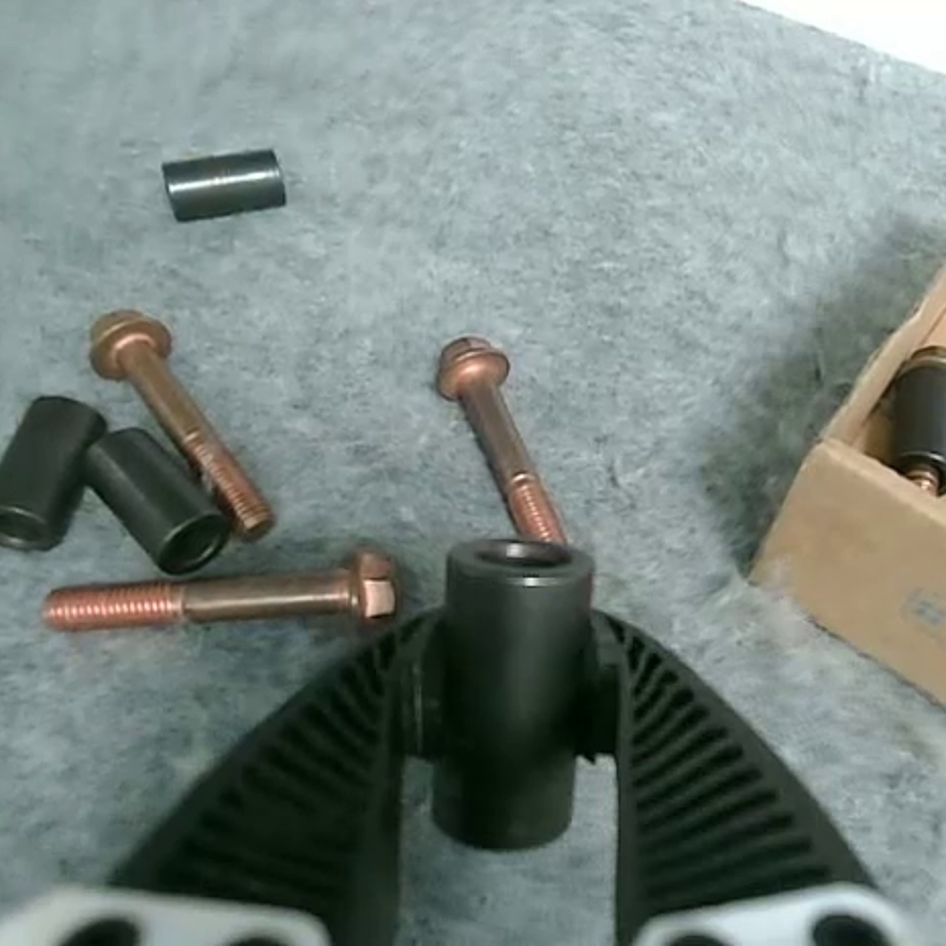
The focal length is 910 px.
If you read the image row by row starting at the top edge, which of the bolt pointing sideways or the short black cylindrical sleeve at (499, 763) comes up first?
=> The bolt pointing sideways.
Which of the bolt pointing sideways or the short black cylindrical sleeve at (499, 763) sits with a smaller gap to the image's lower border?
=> The short black cylindrical sleeve.
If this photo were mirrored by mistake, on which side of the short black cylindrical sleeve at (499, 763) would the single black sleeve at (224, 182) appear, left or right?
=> Right.
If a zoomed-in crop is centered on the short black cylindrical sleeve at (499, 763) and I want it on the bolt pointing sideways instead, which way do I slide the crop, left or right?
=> Left.
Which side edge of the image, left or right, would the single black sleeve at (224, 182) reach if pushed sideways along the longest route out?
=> Right.
